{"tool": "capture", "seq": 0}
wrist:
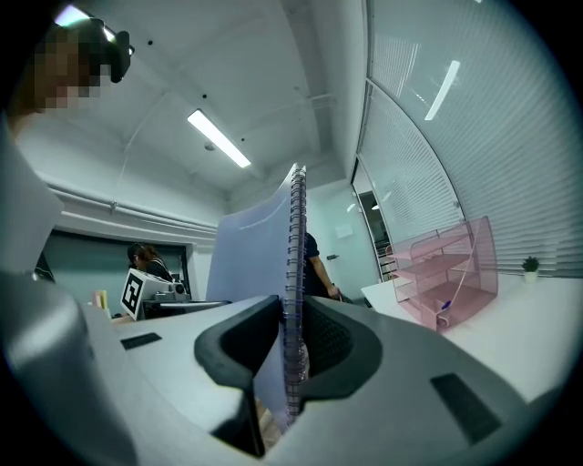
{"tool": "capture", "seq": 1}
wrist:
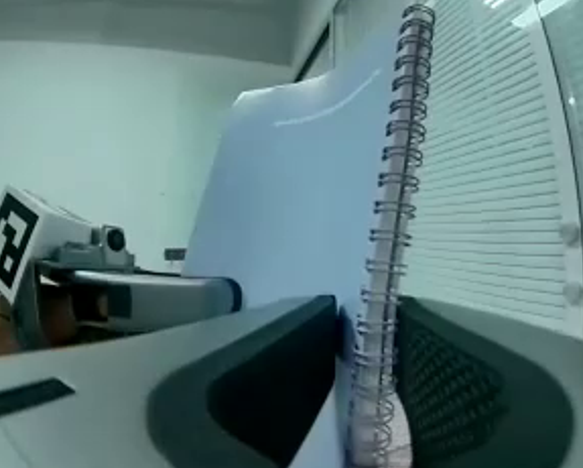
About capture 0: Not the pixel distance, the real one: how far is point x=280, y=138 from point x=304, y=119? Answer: My estimate is 0.62 m.
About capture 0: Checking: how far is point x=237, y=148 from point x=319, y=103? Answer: 1.33 m or so.
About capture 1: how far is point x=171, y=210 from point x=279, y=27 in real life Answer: Around 1.61 m, point to point.
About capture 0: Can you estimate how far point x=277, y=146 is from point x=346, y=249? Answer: Roughly 2.36 m.
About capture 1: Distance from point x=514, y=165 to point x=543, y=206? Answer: That's roughly 0.10 m.
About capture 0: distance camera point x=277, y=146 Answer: Approximately 2.47 m.
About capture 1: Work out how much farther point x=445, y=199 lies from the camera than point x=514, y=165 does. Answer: My estimate is 0.21 m.
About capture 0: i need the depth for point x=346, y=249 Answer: Roughly 2.28 m.
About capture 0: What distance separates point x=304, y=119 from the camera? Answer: Close to 1.88 m.
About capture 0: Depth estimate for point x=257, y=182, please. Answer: Close to 3.16 m.
